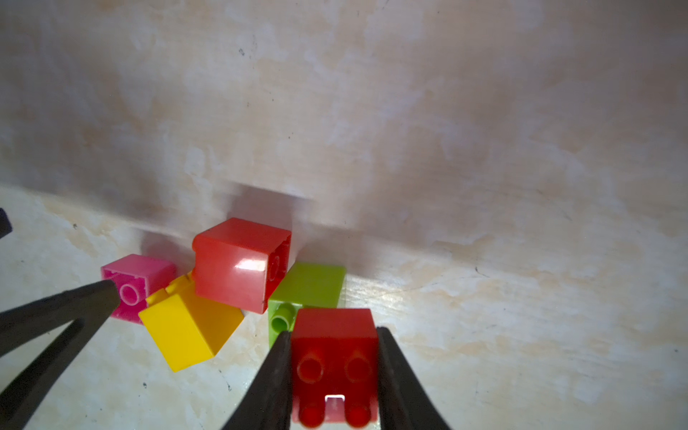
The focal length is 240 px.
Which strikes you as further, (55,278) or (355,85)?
(55,278)

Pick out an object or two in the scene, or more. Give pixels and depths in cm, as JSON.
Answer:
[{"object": "green brick", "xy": [309, 287], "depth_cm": 12.1}]

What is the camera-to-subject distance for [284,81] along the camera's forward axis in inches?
5.02

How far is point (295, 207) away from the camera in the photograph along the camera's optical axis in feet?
0.460

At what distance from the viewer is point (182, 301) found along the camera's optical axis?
12.9 centimetres

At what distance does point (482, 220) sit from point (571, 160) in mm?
46

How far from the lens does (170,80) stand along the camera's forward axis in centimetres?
13.8

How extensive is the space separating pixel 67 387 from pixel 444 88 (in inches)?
14.17

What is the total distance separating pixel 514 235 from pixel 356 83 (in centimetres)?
10.8

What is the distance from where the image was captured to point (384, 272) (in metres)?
0.139

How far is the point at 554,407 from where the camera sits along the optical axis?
0.451ft

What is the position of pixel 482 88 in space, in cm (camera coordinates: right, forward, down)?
(6.9, 11.3, -5.2)

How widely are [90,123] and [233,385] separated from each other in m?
0.190

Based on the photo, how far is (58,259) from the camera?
0.593ft

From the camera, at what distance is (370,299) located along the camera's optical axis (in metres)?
0.144

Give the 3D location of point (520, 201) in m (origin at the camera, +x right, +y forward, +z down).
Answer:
(0.092, 0.120, -0.002)

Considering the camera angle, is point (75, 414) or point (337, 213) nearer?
point (337, 213)

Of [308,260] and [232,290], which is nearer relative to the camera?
[232,290]
